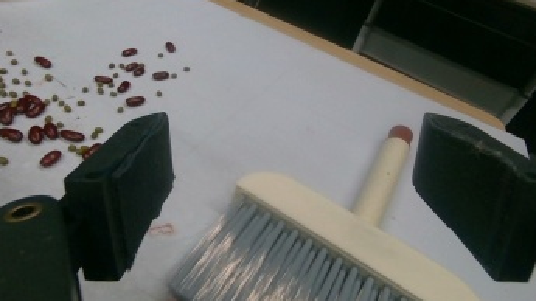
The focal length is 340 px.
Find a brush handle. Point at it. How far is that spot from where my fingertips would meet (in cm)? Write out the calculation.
Where the fingertips would meet: pixel (293, 142), depth ~ 11.2 cm
Brush handle: pixel (389, 163), depth ~ 27.7 cm
Ahead = object depth - fingertip depth = 27.7 - 11.2 = 16.5 cm
Right of the fingertips ~ 9.2 cm
Down from the fingertips ~ 2.8 cm
Distance = sqrt(ahead**2 + right**2 + down**2) = sqrt(16.5**2 + 9.2**2 + 2.8**2) = 19.1 cm
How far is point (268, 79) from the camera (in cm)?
36.6
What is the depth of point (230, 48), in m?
0.40
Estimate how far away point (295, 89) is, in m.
0.36
